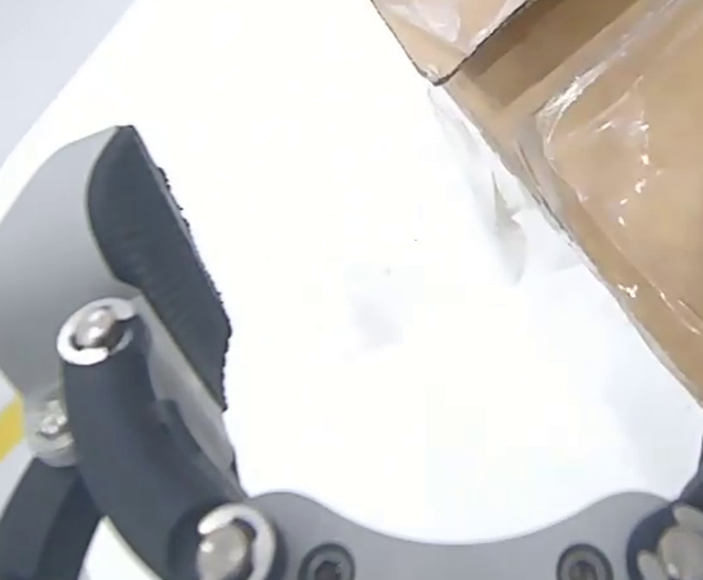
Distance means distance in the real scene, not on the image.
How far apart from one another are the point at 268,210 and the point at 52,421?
0.324m

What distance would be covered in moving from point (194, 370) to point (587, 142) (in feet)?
0.305

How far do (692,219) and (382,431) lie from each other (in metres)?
0.263

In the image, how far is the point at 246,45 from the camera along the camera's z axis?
427 millimetres

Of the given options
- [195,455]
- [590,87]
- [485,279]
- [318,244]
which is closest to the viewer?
[195,455]

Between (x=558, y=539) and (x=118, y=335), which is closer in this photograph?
(x=558, y=539)

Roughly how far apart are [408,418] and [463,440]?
0.110 ft

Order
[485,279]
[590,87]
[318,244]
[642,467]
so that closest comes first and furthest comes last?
[590,87] → [642,467] → [485,279] → [318,244]

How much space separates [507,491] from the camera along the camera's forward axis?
317 mm

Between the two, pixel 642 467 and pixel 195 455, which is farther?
pixel 642 467

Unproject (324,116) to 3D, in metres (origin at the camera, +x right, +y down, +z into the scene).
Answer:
(-0.019, -0.109, 0.384)

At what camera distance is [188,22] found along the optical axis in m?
0.464

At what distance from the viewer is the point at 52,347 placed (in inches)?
3.68

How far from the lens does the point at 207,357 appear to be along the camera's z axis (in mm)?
110

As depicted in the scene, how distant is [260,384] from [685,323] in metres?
0.319

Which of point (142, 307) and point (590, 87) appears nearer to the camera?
point (142, 307)

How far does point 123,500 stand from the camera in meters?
0.077

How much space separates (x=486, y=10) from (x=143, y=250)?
0.328 ft

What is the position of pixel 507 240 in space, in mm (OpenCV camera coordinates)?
(80, -24, 314)

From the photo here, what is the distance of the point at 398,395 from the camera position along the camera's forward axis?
1.158 feet

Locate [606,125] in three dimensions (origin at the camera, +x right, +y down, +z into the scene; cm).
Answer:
(5.7, -3.6, 12.8)

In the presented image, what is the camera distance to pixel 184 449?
0.081 metres

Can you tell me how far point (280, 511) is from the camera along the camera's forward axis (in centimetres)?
7.3
